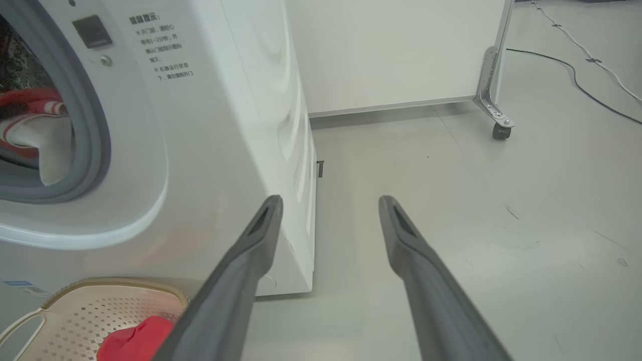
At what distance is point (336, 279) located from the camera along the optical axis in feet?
1.689

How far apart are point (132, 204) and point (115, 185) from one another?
0.103 feet

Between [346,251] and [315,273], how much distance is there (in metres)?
0.086

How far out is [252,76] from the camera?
272mm

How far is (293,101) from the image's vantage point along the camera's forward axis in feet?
1.738

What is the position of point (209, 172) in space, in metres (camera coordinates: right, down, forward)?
(-0.119, -0.028, 0.265)

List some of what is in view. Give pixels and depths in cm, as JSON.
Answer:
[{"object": "white partition panel", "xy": [391, 50], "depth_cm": 73.3}, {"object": "grey gasket", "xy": [95, 126], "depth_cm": 24.1}, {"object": "caster", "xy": [499, 131], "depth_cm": 73.8}]

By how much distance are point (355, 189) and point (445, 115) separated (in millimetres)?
511

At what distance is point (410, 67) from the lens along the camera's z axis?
76.6 cm

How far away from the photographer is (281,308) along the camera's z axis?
487 mm

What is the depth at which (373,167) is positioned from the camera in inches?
30.01

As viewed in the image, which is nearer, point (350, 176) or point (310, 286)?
point (310, 286)

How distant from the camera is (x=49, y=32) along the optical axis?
0.185m

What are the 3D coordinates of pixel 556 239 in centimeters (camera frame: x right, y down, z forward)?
(49.9, 8.7, 49.2)

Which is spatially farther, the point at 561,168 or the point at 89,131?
the point at 561,168

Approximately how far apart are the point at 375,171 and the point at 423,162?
0.490 feet

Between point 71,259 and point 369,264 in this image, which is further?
point 369,264

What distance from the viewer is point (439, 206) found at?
609 millimetres
